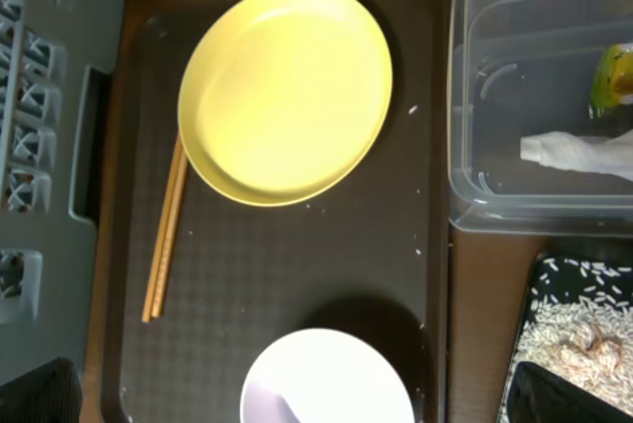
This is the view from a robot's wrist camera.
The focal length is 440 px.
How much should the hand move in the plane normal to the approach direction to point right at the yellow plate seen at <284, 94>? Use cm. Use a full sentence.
The sideways and vertical offset from the gripper's axis to the yellow plate seen at <284, 94> is 0.5 centimeters left and 3.0 centimeters up.
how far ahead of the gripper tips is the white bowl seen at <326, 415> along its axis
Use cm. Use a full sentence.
For the fingertips to be even with the white bowl seen at <326, 415>, the arm must advance 16.8 centimeters.
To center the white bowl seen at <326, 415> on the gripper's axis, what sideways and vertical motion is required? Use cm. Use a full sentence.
The in-plane displacement from the gripper axis to the white bowl seen at <326, 415> amounts to 2.7 centimeters right and 18.2 centimeters down.
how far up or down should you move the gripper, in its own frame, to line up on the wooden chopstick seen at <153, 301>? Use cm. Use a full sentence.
In the gripper's frame, the vertical correction needed to align with the wooden chopstick seen at <153, 301> is 14.3 centimeters down.
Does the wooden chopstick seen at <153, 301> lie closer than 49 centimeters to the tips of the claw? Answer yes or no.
yes
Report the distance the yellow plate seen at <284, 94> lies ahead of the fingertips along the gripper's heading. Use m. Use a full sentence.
The approach-axis offset between the TCP and the yellow plate seen at <284, 94> is 0.311 meters.
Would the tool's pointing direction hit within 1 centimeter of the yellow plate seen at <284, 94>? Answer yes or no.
no
